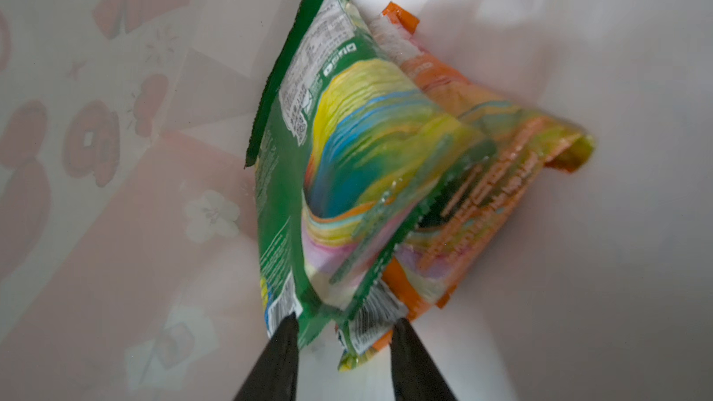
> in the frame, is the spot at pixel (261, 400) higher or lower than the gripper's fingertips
lower
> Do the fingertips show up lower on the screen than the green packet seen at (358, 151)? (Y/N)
Y
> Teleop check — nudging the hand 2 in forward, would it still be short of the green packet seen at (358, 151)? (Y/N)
N
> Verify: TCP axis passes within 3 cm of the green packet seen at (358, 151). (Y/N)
N
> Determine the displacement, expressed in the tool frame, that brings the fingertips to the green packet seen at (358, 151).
right by 0.2 in, up by 1.9 in, forward by 0.9 in
